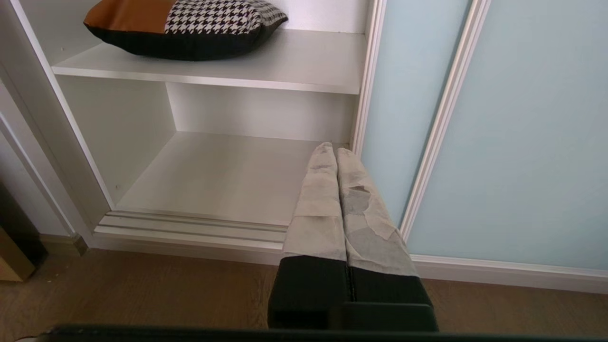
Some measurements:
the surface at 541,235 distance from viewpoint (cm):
76
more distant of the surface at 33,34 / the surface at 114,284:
surface at 114,284
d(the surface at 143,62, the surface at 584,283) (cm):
132
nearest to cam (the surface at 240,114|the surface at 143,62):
surface at 143,62
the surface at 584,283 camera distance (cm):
85
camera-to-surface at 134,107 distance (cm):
104
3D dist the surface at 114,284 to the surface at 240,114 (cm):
75
